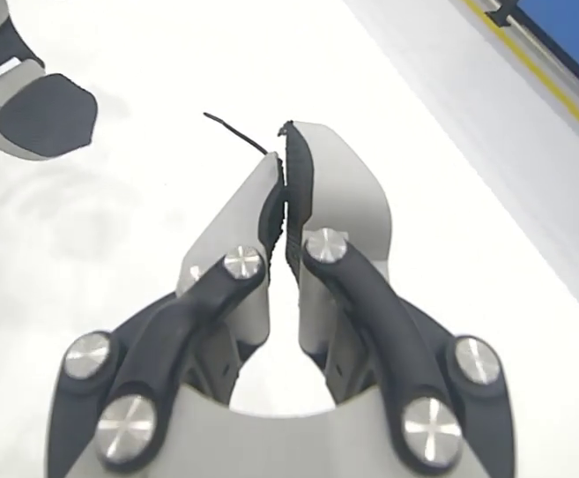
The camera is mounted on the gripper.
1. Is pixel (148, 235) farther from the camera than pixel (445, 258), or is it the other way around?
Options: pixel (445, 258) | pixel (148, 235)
pixel (445, 258)
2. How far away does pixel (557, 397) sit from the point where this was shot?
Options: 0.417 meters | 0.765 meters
0.417 meters
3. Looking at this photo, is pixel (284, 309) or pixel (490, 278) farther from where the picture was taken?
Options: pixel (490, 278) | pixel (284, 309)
pixel (490, 278)
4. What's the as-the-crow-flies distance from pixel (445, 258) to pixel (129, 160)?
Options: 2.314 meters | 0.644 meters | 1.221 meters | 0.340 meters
0.340 meters
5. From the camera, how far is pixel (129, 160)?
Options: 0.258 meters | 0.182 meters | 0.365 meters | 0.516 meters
0.365 meters
